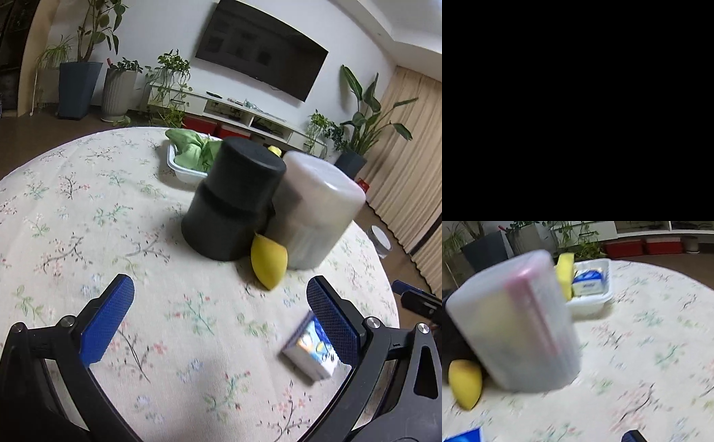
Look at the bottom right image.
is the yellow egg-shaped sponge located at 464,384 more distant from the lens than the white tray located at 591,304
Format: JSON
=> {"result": false}
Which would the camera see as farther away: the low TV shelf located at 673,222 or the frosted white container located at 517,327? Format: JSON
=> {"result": "low TV shelf"}
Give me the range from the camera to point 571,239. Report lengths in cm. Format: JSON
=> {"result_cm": 176.9}
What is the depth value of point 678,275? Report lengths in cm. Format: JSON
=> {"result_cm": 39.7}
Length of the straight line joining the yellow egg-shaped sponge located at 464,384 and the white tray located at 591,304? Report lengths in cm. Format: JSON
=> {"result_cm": 19.3}
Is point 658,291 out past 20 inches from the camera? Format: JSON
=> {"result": false}
